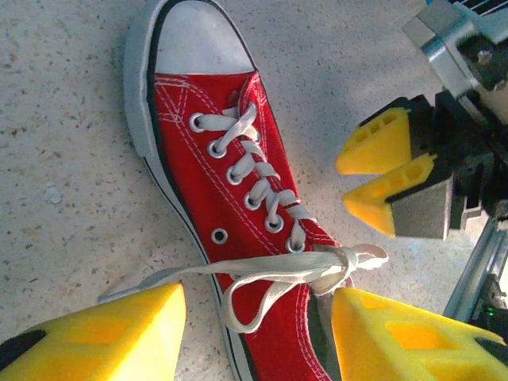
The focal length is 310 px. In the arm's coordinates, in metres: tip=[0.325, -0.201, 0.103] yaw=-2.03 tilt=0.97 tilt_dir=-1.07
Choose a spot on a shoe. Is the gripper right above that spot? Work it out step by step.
Shoe: pixel (203, 127)
Spot straight below the gripper: (147, 290)
Error right in the picture ≈ 0.005 m
Error up in the picture ≈ 0.080 m
Picture right, in the arm's axes = (cos(yaw), sin(yaw)) = (cos(-2.03), sin(-2.03)) = (-0.443, -0.896)
Picture up, in the arm's axes = (-sin(yaw), cos(yaw)) = (0.896, -0.443)
Move = error right × picture right + error up × picture up = 0.005 × (-0.443, -0.896) + 0.080 × (0.896, -0.443) = (0.069, -0.040) m
Target = tip + move = (0.325, -0.201) + (0.069, -0.040) = (0.394, -0.241) m
Length of the move = √(0.069² + (-0.040)²) = 0.080 m
Lined up (within 0.02 m)? 0.080 ≥ 0.02, so no
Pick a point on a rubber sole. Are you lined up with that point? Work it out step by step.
Rubber sole: pixel (138, 59)
Spot straight below the gripper: (147, 290)
Error right in the picture ≈ -0.029 m
Error up in the picture ≈ 0.107 m
Picture right, in the arm's axes = (cos(yaw), sin(yaw)) = (cos(-2.03), sin(-2.03)) = (-0.443, -0.896)
Picture up, in the arm's axes = (-sin(yaw), cos(yaw)) = (0.896, -0.443)
Move = error right × picture right + error up × picture up = -0.029 × (-0.443, -0.896) + 0.107 × (0.896, -0.443) = (0.109, -0.021) m
Target = tip + move = (0.325, -0.201) + (0.109, -0.021) = (0.434, -0.222) m
Length of the move = √(0.109² + (-0.021)²) = 0.111 m
Lined up (within 0.02 m)? 0.111 ≥ 0.02, so no
